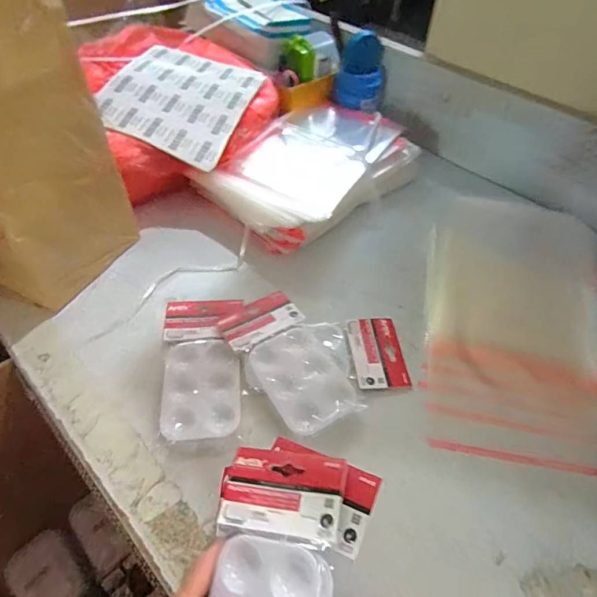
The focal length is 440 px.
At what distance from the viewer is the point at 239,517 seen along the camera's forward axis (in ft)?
1.18

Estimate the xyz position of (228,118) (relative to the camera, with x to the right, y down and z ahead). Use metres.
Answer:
(-0.109, -0.281, 0.685)

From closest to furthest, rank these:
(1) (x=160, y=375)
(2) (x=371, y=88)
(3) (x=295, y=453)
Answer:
(3) (x=295, y=453) → (1) (x=160, y=375) → (2) (x=371, y=88)

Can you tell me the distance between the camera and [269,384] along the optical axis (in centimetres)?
49.2

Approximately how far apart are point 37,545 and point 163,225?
552mm

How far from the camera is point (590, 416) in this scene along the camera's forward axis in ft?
1.61

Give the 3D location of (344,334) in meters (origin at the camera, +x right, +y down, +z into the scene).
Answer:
(0.058, 0.045, 0.550)

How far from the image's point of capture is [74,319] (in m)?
0.57

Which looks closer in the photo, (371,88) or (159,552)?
(159,552)

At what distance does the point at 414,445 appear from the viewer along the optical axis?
468 mm

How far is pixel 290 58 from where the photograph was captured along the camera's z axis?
799 mm

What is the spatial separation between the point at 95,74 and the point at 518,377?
741mm

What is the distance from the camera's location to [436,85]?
75.7cm

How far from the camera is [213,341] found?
0.53 metres

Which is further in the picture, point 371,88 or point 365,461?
point 371,88

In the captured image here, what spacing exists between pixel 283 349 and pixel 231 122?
1.250 ft

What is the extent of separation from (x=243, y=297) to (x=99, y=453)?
24.9cm

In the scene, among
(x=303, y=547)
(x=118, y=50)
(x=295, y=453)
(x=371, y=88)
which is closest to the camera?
(x=303, y=547)

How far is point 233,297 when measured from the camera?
0.59 meters

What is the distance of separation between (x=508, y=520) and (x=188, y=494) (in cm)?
31.3

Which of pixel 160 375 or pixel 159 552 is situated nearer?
pixel 159 552

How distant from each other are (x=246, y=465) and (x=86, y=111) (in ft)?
1.40

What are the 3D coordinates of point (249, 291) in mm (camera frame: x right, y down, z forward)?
(-67, -9, 596)
